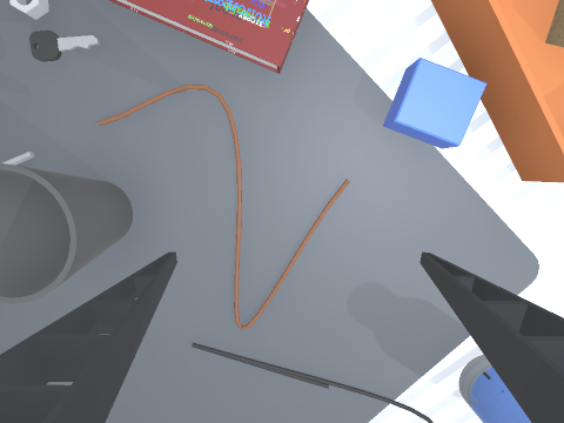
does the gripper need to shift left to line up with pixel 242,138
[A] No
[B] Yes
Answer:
B
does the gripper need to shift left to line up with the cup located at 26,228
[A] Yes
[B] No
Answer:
A
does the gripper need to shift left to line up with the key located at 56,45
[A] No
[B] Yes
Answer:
B
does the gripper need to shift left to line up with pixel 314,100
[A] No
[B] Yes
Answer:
A
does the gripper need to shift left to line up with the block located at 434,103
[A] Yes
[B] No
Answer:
B
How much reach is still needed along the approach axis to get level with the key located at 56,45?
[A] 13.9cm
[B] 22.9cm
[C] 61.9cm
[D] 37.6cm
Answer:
A
